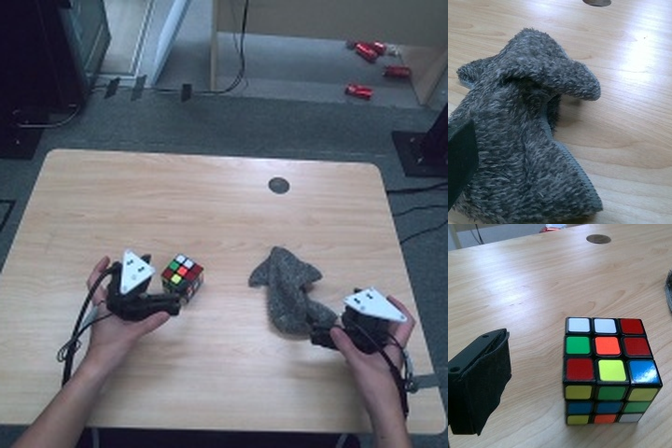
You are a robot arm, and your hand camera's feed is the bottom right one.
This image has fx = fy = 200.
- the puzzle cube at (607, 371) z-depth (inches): 4.6
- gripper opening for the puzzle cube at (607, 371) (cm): 5.5
